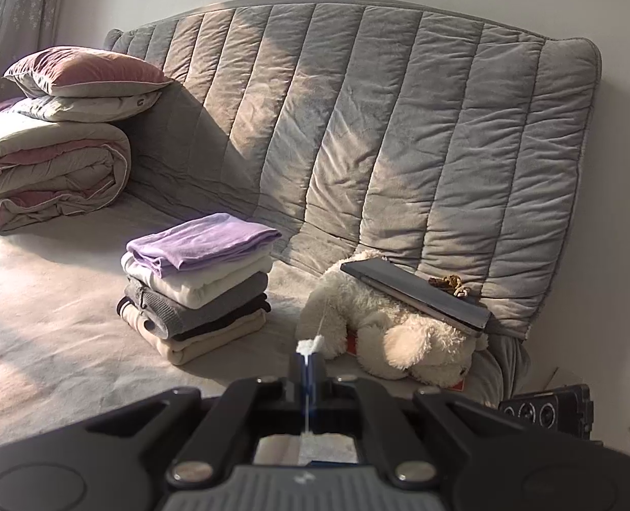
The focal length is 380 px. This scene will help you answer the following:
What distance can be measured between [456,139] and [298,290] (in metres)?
0.431

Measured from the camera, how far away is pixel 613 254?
64.9 centimetres

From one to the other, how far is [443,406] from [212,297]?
453 millimetres

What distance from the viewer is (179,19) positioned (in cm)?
107.0

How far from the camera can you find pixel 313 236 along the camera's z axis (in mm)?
840

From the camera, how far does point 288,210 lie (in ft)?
2.890

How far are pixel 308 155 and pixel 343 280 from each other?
1.109 feet

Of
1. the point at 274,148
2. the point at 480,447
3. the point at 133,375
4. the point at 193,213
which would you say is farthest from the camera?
the point at 193,213

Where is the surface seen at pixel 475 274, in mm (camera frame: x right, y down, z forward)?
(305, 33, 681)

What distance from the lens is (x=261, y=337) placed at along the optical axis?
23.80 inches

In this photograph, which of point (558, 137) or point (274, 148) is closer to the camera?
point (558, 137)

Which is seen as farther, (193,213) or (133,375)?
(193,213)

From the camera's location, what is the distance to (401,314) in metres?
0.583

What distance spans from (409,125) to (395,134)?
0.115 ft

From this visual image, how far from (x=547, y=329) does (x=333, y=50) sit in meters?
0.823

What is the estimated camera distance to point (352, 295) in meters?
0.619

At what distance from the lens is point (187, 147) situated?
1.035m

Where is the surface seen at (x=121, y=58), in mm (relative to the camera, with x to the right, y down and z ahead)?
(-585, -612, 945)

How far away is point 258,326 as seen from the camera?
24.41 inches

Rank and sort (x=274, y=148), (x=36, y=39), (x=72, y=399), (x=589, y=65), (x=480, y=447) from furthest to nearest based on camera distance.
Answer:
(x=36, y=39), (x=274, y=148), (x=589, y=65), (x=72, y=399), (x=480, y=447)

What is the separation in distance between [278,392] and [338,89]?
0.823 m

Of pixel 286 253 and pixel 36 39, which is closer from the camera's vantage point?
pixel 286 253

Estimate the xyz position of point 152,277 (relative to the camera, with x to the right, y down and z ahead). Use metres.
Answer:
(-0.221, 0.029, 0.488)
